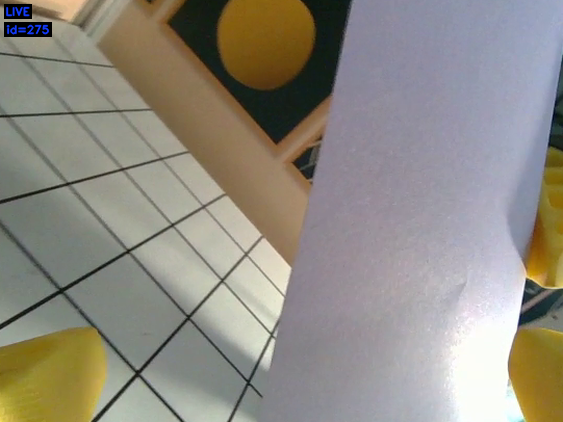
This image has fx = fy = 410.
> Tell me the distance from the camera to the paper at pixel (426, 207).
Its depth is about 104 mm.
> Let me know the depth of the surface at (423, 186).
103 mm or so.
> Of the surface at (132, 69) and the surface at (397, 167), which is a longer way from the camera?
It would be the surface at (132, 69).
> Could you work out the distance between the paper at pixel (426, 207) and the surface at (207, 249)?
Just about 503 mm.
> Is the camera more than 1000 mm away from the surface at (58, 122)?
No.
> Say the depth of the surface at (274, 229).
The depth is 807 mm.
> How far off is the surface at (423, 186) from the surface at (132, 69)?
I'd say 811 mm.
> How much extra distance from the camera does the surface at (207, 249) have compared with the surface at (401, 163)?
483 mm farther.
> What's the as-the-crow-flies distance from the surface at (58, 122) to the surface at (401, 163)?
Around 531 mm.
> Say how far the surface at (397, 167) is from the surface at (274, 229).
Around 709 mm, point to point.
